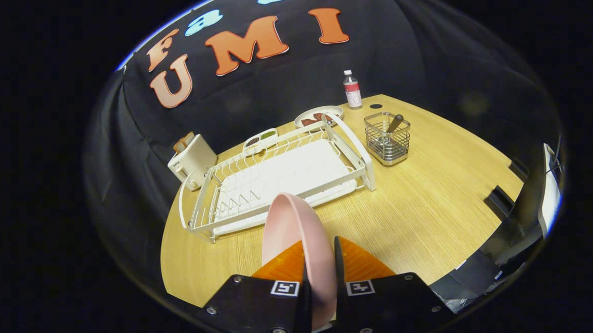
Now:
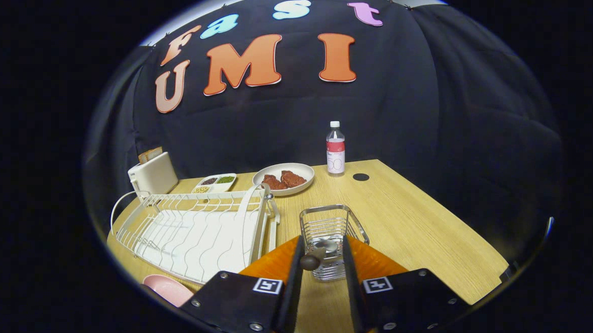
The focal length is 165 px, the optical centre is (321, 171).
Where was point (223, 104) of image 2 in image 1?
[240, 78]
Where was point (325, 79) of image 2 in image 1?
[325, 42]
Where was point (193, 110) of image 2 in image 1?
[208, 92]
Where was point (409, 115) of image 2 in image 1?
[398, 61]
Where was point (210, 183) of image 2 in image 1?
[255, 142]
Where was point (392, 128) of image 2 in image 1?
[387, 72]
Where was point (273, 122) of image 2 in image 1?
[291, 81]
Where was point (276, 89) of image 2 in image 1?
[286, 56]
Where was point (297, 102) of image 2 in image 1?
[307, 63]
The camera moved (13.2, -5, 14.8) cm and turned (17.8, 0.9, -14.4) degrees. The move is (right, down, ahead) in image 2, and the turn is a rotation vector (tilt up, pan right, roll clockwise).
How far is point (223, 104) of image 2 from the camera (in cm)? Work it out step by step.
In image 1: (240, 78)
Lens distortion: too large to triangulate
Estimated depth ≈ 52.3 cm
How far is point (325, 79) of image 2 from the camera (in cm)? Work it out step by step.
In image 1: (325, 42)
Lens distortion: too large to triangulate
Estimated depth ≈ 55.0 cm
